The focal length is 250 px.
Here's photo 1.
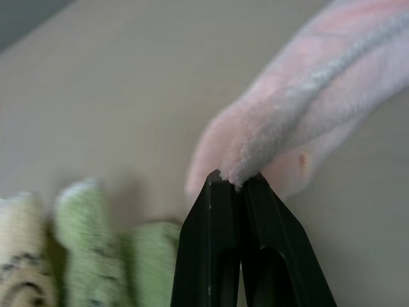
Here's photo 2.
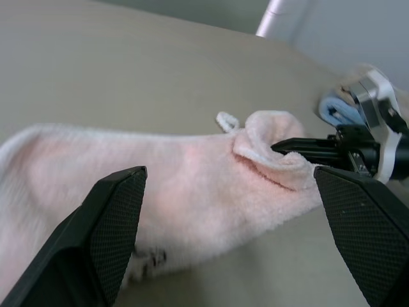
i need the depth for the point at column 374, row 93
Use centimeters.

24.8

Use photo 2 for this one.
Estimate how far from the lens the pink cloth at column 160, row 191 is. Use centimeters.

18.5

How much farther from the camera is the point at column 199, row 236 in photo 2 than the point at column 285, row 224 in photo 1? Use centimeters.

10.3

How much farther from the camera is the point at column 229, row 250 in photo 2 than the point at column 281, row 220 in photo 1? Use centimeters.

10.4

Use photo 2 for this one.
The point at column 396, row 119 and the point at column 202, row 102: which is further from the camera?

point at column 202, row 102

